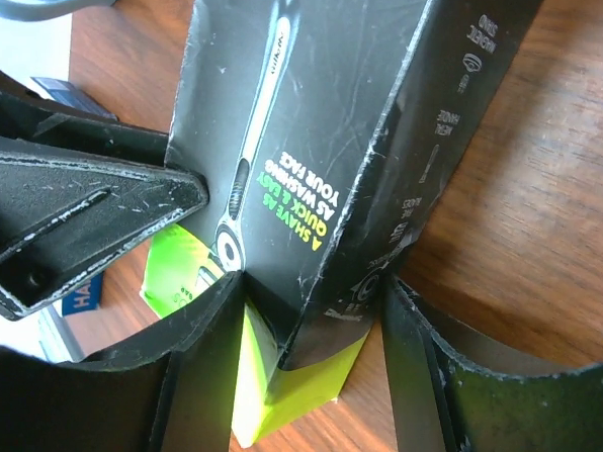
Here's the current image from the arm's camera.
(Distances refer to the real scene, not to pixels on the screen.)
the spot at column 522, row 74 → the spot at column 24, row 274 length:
18.6 cm
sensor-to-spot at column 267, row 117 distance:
12.6 cm
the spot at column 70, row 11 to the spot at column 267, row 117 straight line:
24.8 cm
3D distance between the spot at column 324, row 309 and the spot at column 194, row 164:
7.7 cm
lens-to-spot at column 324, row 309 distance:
12.5 cm
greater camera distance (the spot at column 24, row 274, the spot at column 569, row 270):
the spot at column 24, row 274
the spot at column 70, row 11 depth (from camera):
28.5 cm
